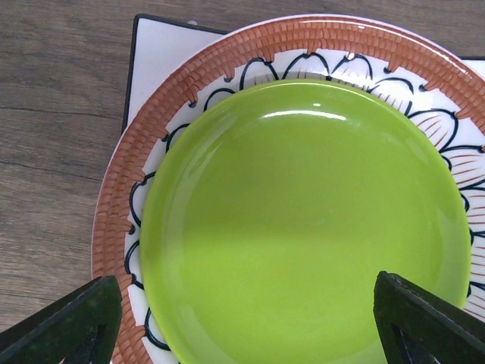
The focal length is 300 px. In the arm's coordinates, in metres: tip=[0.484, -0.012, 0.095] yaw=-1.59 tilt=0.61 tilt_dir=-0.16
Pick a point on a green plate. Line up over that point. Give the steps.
Green plate: pixel (304, 220)
Going straight down, the gripper lands at: (238, 276)
Error right in the picture ≈ 0.032 m
Error up in the picture ≈ 0.026 m
Picture right, in the arm's axes = (cos(yaw), sin(yaw)) = (cos(-1.59), sin(-1.59)) = (-0.019, -1.000)
Picture up, in the arm's axes = (-sin(yaw), cos(yaw)) = (1.000, -0.019)
Move = error right * picture right + error up * picture up = 0.032 * (-0.019, -1.000) + 0.026 * (1.000, -0.019) = (0.025, -0.032) m
Target = tip + move = (0.484, -0.012) + (0.025, -0.032) = (0.509, -0.044) m
Distance to move = sqrt(0.025^2 + (-0.032)^2) = 0.041 m
Lined up before moving (within 0.02 m)? 0.041 >= 0.02, so no
